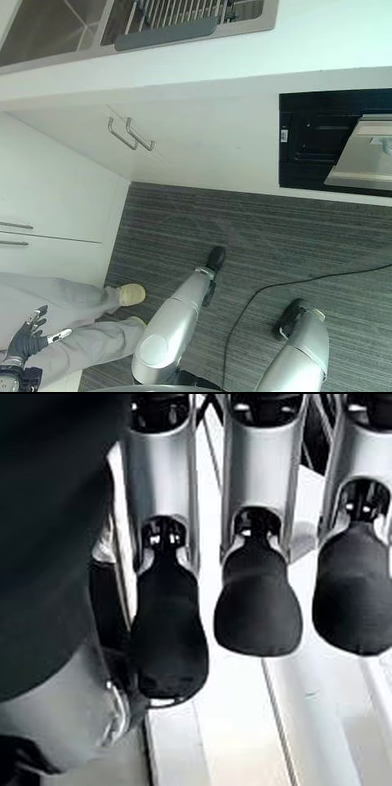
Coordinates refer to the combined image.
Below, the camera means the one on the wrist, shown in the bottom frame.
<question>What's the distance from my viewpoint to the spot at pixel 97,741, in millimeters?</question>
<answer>The depth is 94 millimeters.</answer>
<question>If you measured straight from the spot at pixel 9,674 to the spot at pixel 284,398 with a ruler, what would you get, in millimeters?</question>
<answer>I'd say 73 millimeters.</answer>
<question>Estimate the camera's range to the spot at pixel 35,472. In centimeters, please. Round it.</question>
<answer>5 centimeters, roughly.</answer>
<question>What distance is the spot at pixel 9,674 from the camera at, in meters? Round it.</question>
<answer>Maybe 0.07 meters.</answer>
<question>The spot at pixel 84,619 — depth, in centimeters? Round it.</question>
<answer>8 centimeters or so.</answer>
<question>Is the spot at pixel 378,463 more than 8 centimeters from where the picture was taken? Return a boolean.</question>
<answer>true</answer>
